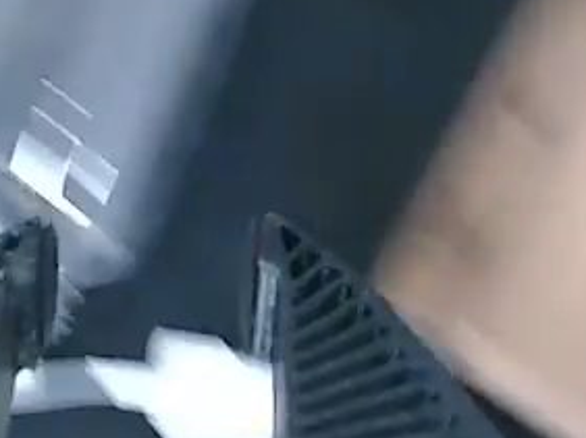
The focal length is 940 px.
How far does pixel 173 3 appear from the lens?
23.5 cm

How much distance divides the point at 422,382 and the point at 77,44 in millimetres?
156

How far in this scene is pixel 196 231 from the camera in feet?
0.80

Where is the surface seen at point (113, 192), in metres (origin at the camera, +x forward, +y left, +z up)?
(0.238, 0.045, 0.006)

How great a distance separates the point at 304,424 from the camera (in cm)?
9.5

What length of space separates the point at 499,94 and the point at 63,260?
4.78 inches

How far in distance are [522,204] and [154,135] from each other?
0.10 meters

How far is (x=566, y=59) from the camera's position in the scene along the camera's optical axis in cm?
25.7

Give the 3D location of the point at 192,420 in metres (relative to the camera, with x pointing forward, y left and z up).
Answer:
(0.251, 0.026, -0.052)

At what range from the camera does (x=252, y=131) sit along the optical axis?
0.802 feet

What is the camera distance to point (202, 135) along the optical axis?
242 mm

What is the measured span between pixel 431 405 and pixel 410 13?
16.8cm

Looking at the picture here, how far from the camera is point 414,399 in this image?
101 mm

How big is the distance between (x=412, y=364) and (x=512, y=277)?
162mm

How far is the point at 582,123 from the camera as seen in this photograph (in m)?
0.26

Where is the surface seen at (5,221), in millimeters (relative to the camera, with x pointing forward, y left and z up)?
(233, 73, -1)

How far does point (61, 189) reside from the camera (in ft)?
0.77

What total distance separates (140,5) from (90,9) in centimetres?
1.3
